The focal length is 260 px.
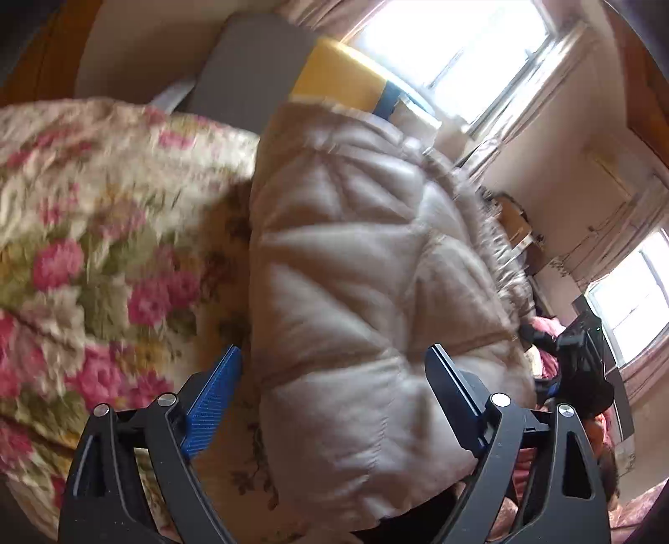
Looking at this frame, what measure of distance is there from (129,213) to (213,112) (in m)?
0.893

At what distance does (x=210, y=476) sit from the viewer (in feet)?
0.353

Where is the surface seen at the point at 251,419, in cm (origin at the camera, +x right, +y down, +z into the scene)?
(-5.4, 9.0, 14.4)

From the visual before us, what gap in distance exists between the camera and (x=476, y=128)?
150.4 cm

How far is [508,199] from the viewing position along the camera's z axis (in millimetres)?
1945

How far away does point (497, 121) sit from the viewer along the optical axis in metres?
1.335

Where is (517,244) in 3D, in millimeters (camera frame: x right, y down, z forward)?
(1659, -323, 1912)

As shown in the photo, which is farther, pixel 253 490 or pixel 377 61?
pixel 377 61

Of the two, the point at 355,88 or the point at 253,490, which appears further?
the point at 355,88

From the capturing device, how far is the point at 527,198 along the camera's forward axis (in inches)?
85.17

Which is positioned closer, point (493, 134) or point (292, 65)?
point (292, 65)

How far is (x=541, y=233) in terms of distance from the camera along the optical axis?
87.34 inches

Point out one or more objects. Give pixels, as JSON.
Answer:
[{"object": "floral bedspread", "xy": [83, 217]}, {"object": "pale beige quilted puffer jacket", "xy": [355, 284]}]

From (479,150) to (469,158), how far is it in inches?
4.24

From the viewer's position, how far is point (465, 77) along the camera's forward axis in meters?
1.180

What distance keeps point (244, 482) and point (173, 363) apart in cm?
8.9

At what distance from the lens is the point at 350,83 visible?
867 mm

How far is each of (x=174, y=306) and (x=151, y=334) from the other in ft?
0.093
